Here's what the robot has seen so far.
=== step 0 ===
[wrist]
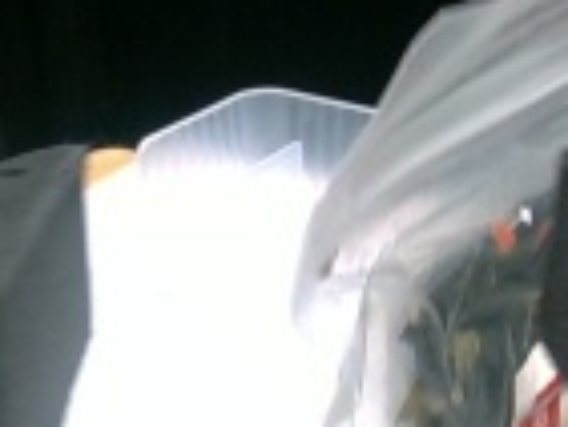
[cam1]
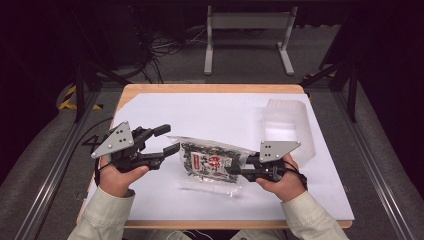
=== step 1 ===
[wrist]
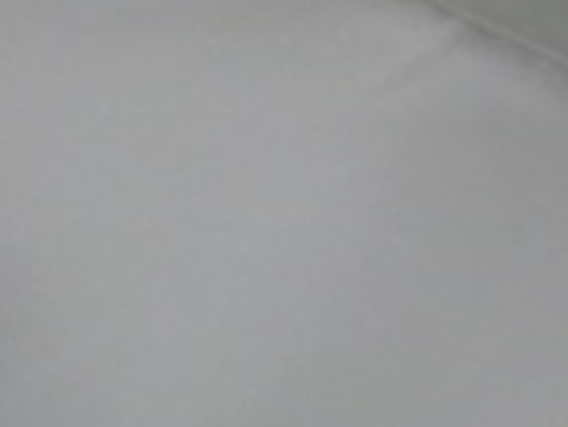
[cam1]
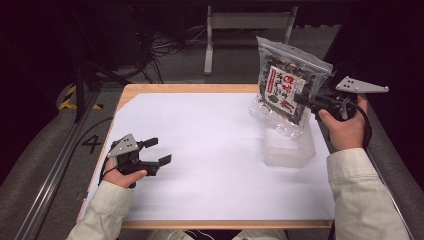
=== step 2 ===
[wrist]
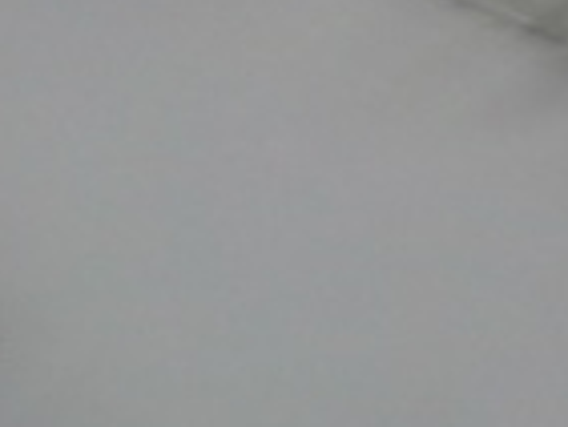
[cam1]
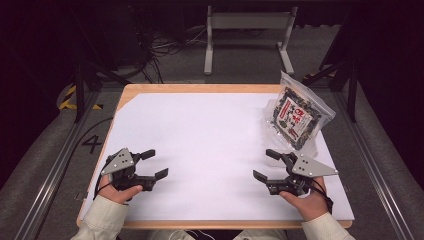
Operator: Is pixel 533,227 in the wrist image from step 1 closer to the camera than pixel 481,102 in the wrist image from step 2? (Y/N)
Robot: Y
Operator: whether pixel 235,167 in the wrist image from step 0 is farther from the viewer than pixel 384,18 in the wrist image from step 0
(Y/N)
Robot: N
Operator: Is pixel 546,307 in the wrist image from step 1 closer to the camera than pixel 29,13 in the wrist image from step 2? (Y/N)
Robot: Y
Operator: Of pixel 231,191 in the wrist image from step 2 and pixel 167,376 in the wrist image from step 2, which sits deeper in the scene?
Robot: pixel 231,191 in the wrist image from step 2
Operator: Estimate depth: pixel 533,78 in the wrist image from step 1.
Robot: 397 mm
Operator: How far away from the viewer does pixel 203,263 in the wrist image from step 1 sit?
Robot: 263 mm
